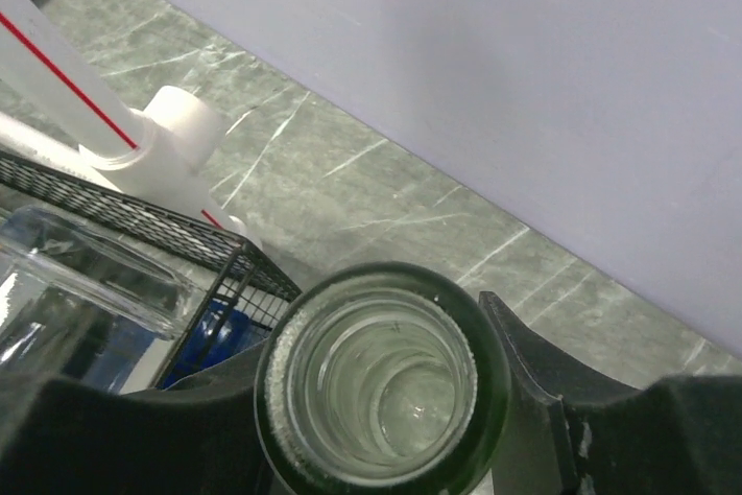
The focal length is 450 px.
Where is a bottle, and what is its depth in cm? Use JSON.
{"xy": [381, 385], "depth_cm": 8.3}
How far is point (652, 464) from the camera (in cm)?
3.8
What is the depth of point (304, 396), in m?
0.074
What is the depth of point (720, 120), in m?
0.205
